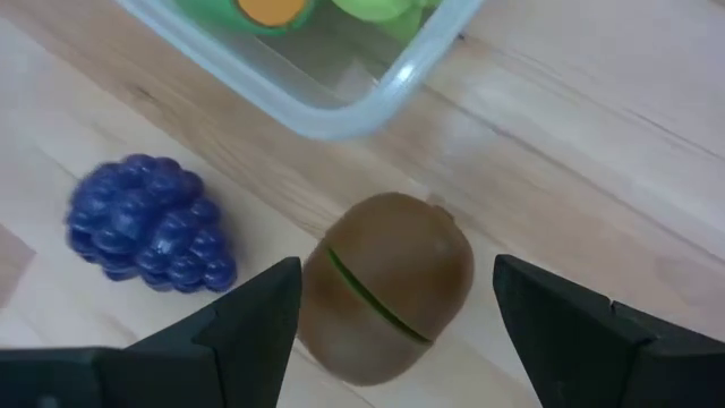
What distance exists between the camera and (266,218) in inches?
6.44

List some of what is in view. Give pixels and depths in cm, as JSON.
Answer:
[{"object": "brown kiwi", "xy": [391, 288], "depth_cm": 10.8}]

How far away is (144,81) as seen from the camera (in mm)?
176

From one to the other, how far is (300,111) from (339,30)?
71 millimetres

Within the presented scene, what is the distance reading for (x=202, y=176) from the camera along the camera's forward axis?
0.170 m

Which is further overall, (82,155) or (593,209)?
(82,155)

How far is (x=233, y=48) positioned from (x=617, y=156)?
0.144 meters

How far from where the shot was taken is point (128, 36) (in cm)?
17.8

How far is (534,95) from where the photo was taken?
0.476 feet

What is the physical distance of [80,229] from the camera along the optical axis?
0.418 feet

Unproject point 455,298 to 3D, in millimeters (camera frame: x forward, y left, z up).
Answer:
(115, -29, -29)

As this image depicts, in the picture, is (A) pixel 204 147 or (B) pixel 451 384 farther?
(A) pixel 204 147

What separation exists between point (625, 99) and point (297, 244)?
143 millimetres

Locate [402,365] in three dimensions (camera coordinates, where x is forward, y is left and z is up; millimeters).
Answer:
(116, -12, -50)

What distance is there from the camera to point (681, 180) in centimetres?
13.6

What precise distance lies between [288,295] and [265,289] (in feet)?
0.035

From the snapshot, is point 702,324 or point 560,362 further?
point 702,324

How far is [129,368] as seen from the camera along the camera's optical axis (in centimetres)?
4.0
